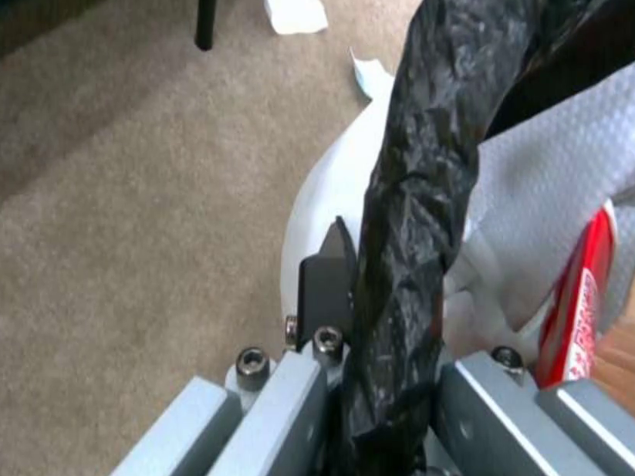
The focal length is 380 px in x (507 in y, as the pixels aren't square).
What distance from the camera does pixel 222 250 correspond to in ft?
1.54

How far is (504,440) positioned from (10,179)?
0.51 meters

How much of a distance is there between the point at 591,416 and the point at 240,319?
406 millimetres

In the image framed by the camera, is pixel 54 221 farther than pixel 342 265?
Yes

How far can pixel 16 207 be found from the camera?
0.40 m

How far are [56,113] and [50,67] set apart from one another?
5.2 cm

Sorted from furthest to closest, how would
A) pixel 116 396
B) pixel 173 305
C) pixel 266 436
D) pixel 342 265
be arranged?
pixel 173 305 → pixel 116 396 → pixel 342 265 → pixel 266 436

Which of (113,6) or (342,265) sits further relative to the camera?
(113,6)

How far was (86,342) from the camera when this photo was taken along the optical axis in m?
0.38

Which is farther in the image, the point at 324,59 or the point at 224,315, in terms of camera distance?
the point at 324,59

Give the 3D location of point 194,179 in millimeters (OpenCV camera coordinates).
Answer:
(-159, -57, 488)

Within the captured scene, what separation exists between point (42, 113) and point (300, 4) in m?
0.40

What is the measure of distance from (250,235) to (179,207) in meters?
0.09

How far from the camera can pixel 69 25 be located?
49.4cm

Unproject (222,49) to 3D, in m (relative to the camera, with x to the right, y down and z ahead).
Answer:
(-0.144, -0.214, 0.573)

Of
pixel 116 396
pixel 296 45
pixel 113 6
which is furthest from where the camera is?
pixel 296 45

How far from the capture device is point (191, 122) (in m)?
0.51

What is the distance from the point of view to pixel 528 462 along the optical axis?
0.07 meters

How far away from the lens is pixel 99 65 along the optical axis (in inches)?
19.33

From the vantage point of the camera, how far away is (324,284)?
117 mm

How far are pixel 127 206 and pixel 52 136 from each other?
106 mm

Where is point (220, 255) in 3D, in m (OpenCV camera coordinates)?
(-0.121, 0.017, 0.467)

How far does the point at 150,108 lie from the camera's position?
1.631 feet
